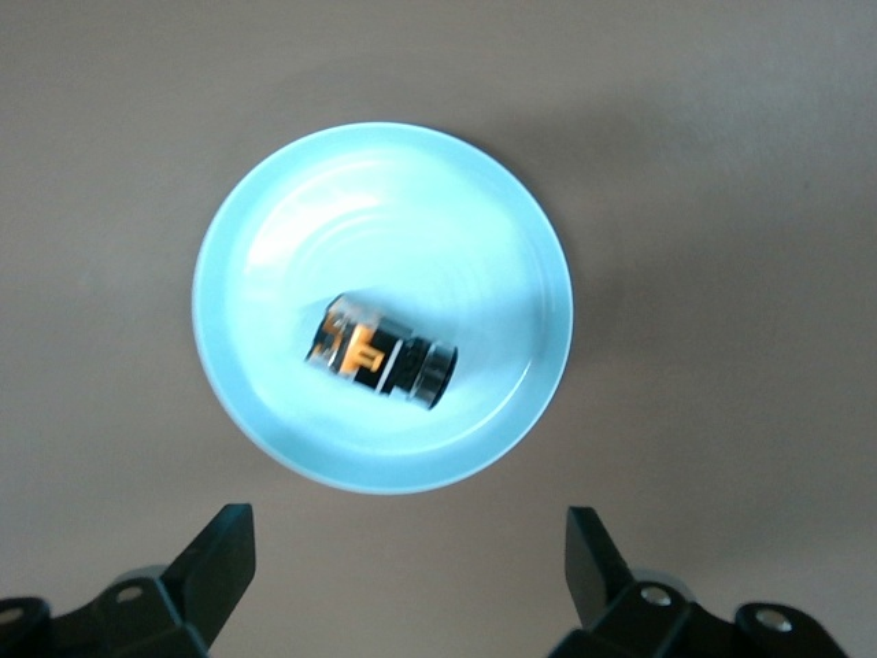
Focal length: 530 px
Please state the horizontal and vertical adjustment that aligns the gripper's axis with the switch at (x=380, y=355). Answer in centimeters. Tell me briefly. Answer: Approximately 1.8 centimeters to the left and 4.6 centimeters up.
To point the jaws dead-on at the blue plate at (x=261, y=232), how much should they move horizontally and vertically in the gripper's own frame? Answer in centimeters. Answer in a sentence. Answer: The alignment correction needed for the blue plate at (x=261, y=232) in gripper coordinates is 7.8 centimeters to the left and 10.3 centimeters up.
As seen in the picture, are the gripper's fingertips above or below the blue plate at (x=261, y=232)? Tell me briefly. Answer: The gripper's fingertips appear below the blue plate at (x=261, y=232) in the picture.
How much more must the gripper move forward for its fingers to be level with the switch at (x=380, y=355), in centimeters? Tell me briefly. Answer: 8.2 centimeters from the fingertips.
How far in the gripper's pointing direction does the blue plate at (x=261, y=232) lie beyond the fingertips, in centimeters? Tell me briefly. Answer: Around 10.2 centimeters to go.
